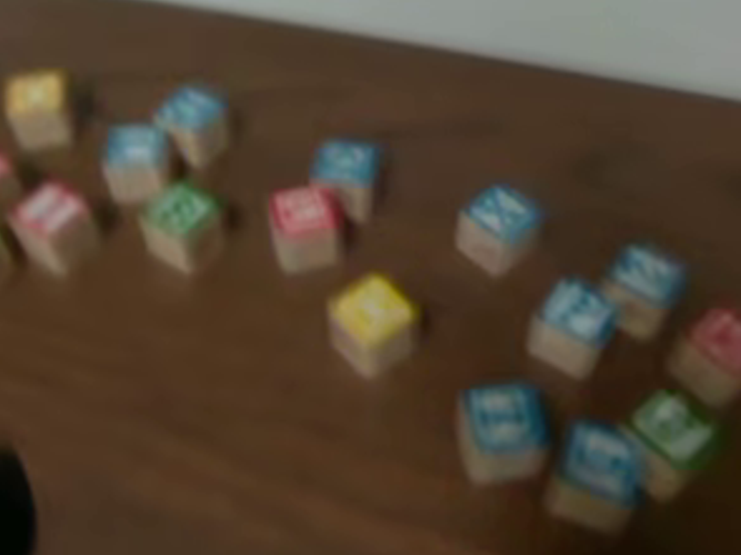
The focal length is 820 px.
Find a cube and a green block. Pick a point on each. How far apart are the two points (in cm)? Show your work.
Cube: pixel (370, 310), depth ≈ 38.9 cm
Green block: pixel (671, 425), depth ≈ 35.5 cm
Difference in the image plane ≈ 14.1 cm
Depth difference = 38.9 - 35.5 = 3.4 cm
Distance = √(difference in the image plane² + depth difference²) = √(14.1² + 3.4²) = 14.5 cm
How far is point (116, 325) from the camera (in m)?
0.414
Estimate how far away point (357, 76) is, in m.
0.555
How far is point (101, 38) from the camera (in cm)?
57.1
